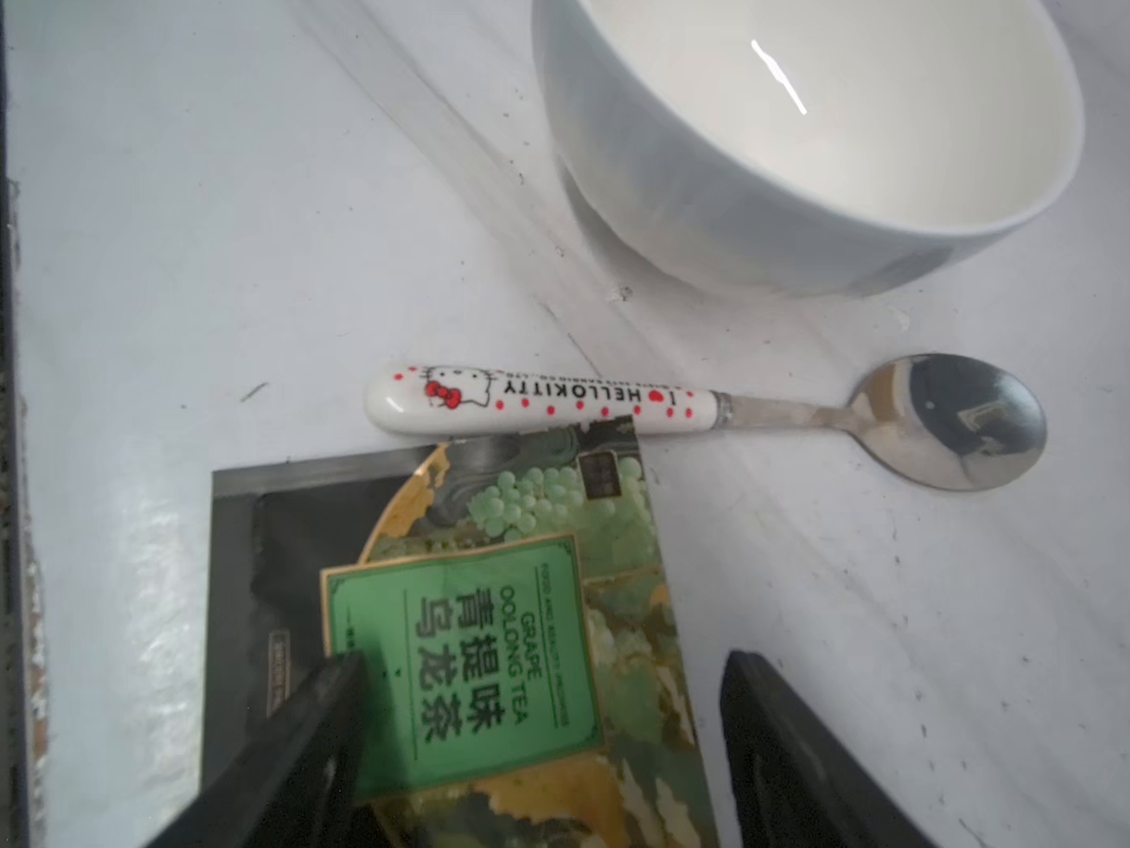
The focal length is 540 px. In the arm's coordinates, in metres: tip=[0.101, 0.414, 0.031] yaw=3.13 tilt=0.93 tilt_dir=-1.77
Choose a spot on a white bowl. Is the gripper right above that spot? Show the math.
White bowl: pixel (630, 188)
Going straight down, the gripper lands at: (541, 682)
Gap right in the picture: about 0.007 m
Gap up in the picture: about 0.079 m
Picture right, in the arm's axes = (cos(yaw), sin(yaw)) = (cos(3.13), sin(3.13)) = (-1.000, 0.012)
Picture up, in the arm's axes = (-sin(yaw), cos(yaw)) = (-0.012, -1.000)
Move = gap right * picture right + gap up * picture up = 0.007 * (-1.000, 0.012) + 0.079 * (-0.012, -1.000) = (-0.008, -0.079) m
Target = tip + move = (0.101, 0.414) + (-0.008, -0.079) = (0.093, 0.335) m
Length of the move = sqrt((-0.008)^2 + (-0.079)^2) = 0.079 m
Lined up (within 0.02 m)? 0.079 >= 0.02, so no
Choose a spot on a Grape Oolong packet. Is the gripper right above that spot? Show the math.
Grape Oolong packet: pixel (462, 605)
Going straight down, the gripper lands at: (541, 682)
Gap right in the picture: about -0.016 m
Gap up in the picture: about 0.012 m
Picture right, in the arm's axes = (cos(yaw), sin(yaw)) = (cos(3.13), sin(3.13)) = (-1.000, 0.012)
Picture up, in the arm's axes = (-sin(yaw), cos(yaw)) = (-0.012, -1.000)
Move = gap right * picture right + gap up * picture up = -0.016 * (-1.000, 0.012) + 0.012 * (-0.012, -1.000) = (0.016, -0.012) m
Target = tip + move = (0.101, 0.414) + (0.016, -0.012) = (0.117, 0.402) m
Length of the move = sqrt(0.016^2 + (-0.012)^2) = 0.02000 m
Lined up (within 0.02 m)? 0.02000 >= 0.02, so no
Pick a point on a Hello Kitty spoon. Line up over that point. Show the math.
Hello Kitty spoon: pixel (545, 398)
Going straight down, the gripper lands at: (541, 682)
Gap right in the picture: about -0.001 m
Gap up in the picture: about 0.053 m
Picture right, in the arm's axes = (cos(yaw), sin(yaw)) = (cos(3.13), sin(3.13)) = (-1.000, 0.012)
Picture up, in the arm's axes = (-sin(yaw), cos(yaw)) = (-0.012, -1.000)
Move = gap right * picture right + gap up * picture up = -0.001 * (-1.000, 0.012) + 0.053 * (-0.012, -1.000) = (0.000, -0.053) m
Target = tip + move = (0.101, 0.414) + (0.000, -0.053) = (0.101, 0.361) m
Length of the move = sqrt(0.000^2 + (-0.053)^2) = 0.053 m
Lined up to begin with (within 0.02 m)? 0.053 >= 0.02, so no
